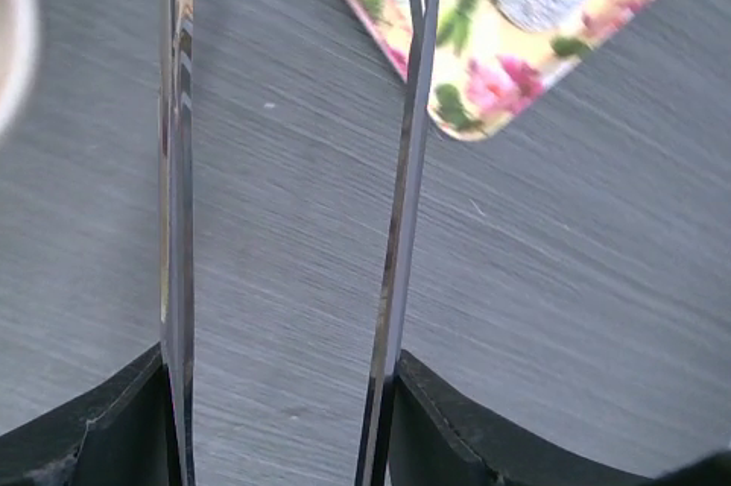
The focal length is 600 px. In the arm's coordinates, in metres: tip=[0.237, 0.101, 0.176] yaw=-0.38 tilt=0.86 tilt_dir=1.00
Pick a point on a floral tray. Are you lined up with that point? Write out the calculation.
Floral tray: pixel (497, 66)
Where the gripper would land, going straight down: (220, 309)
Offset right in the picture ≈ 0.153 m
Offset up in the picture ≈ 0.134 m
Picture right, in the arm's axes = (cos(yaw), sin(yaw)) = (cos(-0.38), sin(-0.38)) = (0.929, -0.371)
Picture up, in the arm's axes = (-sin(yaw), cos(yaw)) = (0.371, 0.929)
Move = offset right × picture right + offset up × picture up = 0.153 × (0.929, -0.371) + 0.134 × (0.371, 0.929) = (0.192, 0.068) m
Goal = tip + move = (0.237, 0.101) + (0.192, 0.068) = (0.429, 0.169) m
Distance to move = √(0.192² + 0.068²) = 0.204 m
Lined up (within 0.02 m)? 0.204 ≥ 0.02, so no
